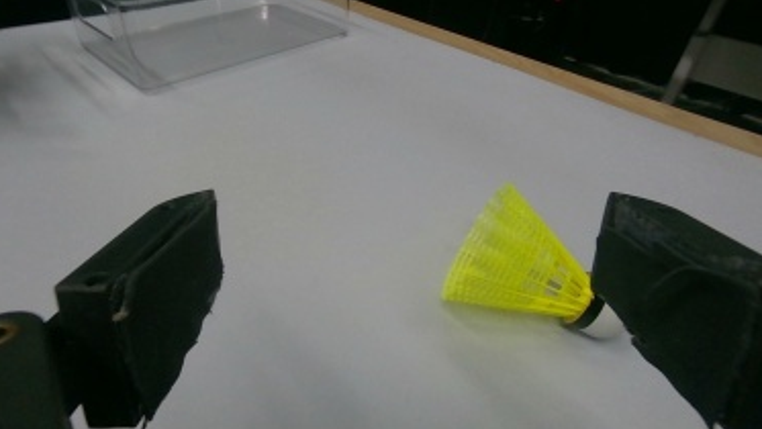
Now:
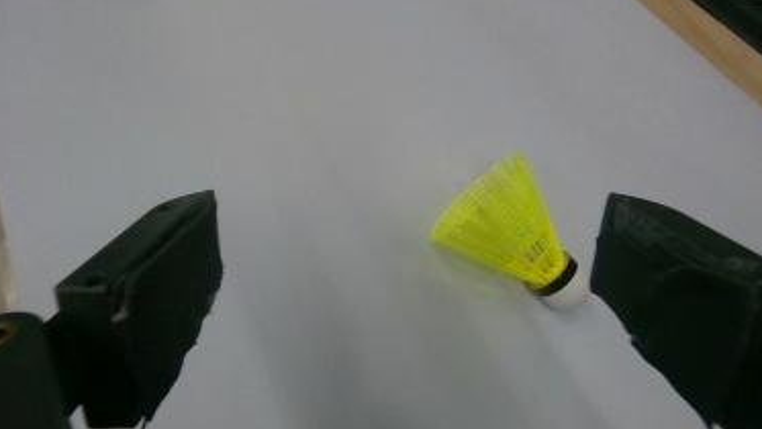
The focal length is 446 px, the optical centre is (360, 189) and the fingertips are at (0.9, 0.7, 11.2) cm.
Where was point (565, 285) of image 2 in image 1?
[599, 314]
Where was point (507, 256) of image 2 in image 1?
[527, 296]
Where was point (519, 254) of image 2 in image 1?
[540, 291]
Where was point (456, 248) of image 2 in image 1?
[472, 305]
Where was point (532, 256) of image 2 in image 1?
[553, 291]
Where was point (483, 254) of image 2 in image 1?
[499, 300]
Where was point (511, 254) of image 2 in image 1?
[531, 293]
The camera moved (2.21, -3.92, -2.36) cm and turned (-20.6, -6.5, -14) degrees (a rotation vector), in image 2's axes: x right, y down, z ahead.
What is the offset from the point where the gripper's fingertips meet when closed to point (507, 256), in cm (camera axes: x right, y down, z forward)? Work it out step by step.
In image 1: (527, 296)
Lens distortion: small
With the camera's turn undone = (527, 296) rotated by (20.6, 6.5, 14) degrees = (568, 180)
Disparity in y = 180 − 256 = -76 px
Pixels from centre = 180 − 189 = -9 px
Depth = (focal length × move down − pixels from centre × move ahead) / disparity = (446 × (-3.92) − (-9) × (-2.36)) / (-76) = (-1748.32 − 21.24) / (-76) = -1769.56 / (-76) = 23.3 cm
Right of the camera = (x − centre x) × depth / focal length = (507 − 360) × 23.3 / 446 = 7.7 cm
Down from the camera = (y − centre y) × depth / focal length = (256 − 189) × 23.3 / 446 = 3.5 cm
From the fingertips = (right, down, depth) − fingertips = (7.7, 3.5, 23.3) − (0.9, 0.7, 11.2) = (6.8, 2.8, 12.1) cm
Would the fingertips close on that exact spot? no
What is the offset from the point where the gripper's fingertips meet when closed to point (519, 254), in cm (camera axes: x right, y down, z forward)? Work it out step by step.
In image 1: (540, 291)
Lens distortion: small
With the camera's turn undone = (540, 291) rotated by (20.6, 6.5, 14) degrees = (583, 179)
Disparity in y = 179 − 254 = -75 px
Pixels from centre = 179 − 189 = -10 px
Depth = (focal length × move down − pixels from centre × move ahead) / disparity = (446 × (-3.92) − (-10) × (-2.36)) / (-75) = (-1748.32 − 23.6) / (-75) = -1771.92 / (-75) = 23.6 cm
Right of the camera = (x − centre x) × depth / focal length = (519 − 360) × 23.6 / 446 = 8.4 cm
Down from the camera = (y − centre y) × depth / focal length = (254 − 189) × 23.6 / 446 = 3.4 cm
From the fingertips = (right, down, depth) − fingertips = (8.4, 3.4, 23.6) − (0.9, 0.7, 11.2) = (7.5, 2.7, 12.4) cm
Would the fingertips close on that exact spot? no
